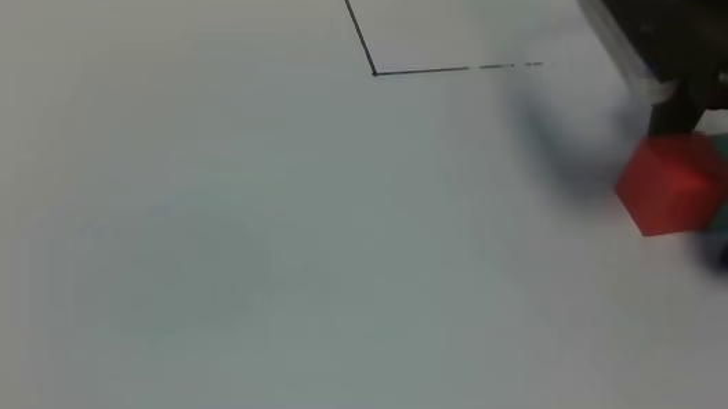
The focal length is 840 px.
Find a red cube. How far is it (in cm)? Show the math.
Position in the image: (670, 183)
Edges: (672, 136), (672, 234)
Apparent size = 234 - 136 = 98 px
Physical size ≈ 4.4 cm
Distance = focal length · physical size / apparent size = 840 · 4.4 / 98 = 37.7 cm
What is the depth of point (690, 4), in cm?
32.8
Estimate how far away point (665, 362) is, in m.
0.347
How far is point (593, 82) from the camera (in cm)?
44.8
